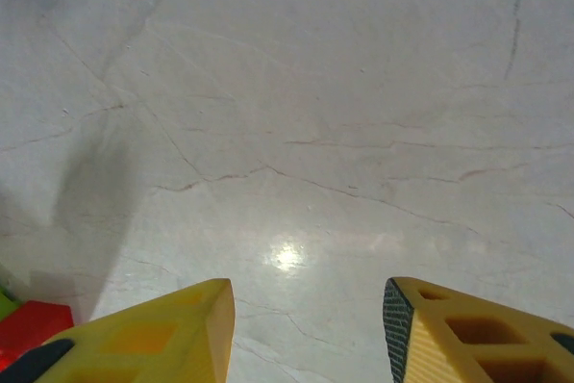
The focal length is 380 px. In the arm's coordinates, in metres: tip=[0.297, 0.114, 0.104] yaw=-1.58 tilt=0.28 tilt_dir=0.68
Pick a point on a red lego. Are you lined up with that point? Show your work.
Red lego: at (37, 320)
Going straight down, the gripper lands at: (342, 182)
Gap right in the image ≈ -0.186 m
Gap up in the image ≈ -0.095 m
Image right, in the arm's axes = (cos(yaw), sin(yaw)) = (cos(-1.58), sin(-1.58)) = (-0.009, -1.000)
Image up, in the arm's axes = (-sin(yaw), cos(yaw)) = (1.000, -0.009)
Move = gap right × image right + gap up × image up = -0.186 × (-0.009, -1.000) + (-0.095) × (1.000, -0.009) = (-0.093, 0.187) m
Target = tip + move = (0.297, 0.114) + (-0.093, 0.187) = (0.204, 0.301) m
Length of the move = √((-0.093)² + 0.187²) = 0.209 m
Lined up (within 0.02 m)? 0.209 ≥ 0.02, so no
